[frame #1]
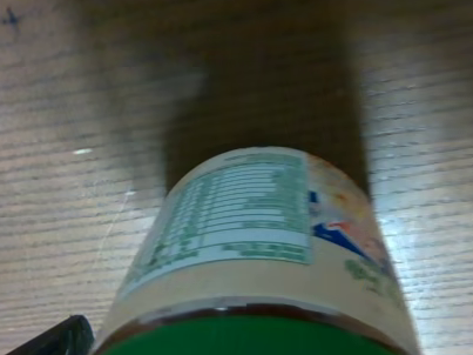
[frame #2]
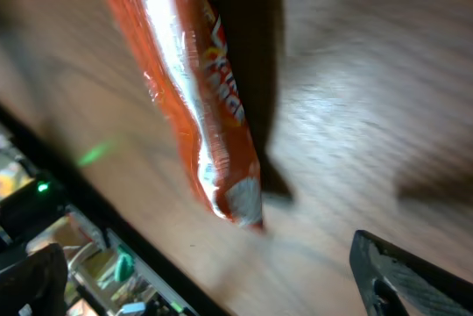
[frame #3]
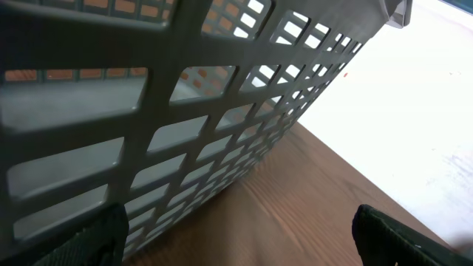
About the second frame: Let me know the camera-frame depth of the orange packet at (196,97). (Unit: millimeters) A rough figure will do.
102 mm
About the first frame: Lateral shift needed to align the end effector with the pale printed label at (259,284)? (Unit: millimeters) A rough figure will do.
Left: 3 mm
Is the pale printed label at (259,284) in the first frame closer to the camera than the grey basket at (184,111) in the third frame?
Yes
